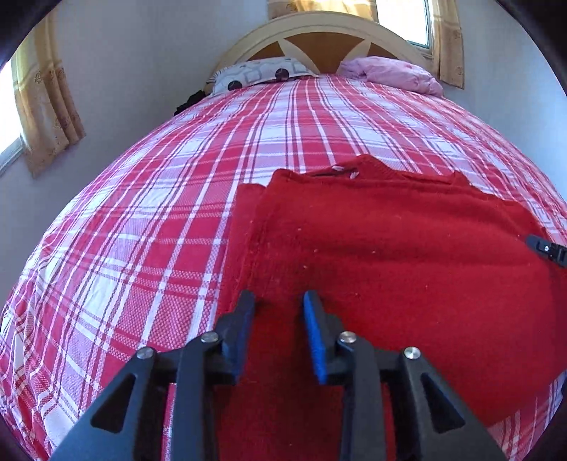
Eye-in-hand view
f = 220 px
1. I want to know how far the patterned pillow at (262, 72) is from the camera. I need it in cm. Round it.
The depth is 92cm.
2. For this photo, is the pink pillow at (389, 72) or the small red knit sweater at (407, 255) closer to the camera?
The small red knit sweater.
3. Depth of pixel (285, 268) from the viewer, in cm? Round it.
Somewhere near 13cm.
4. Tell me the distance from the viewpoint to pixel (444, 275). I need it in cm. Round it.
Maybe 12cm.
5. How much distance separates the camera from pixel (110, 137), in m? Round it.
That's 1.01m.
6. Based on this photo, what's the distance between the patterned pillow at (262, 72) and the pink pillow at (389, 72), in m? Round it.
My estimate is 0.70m.
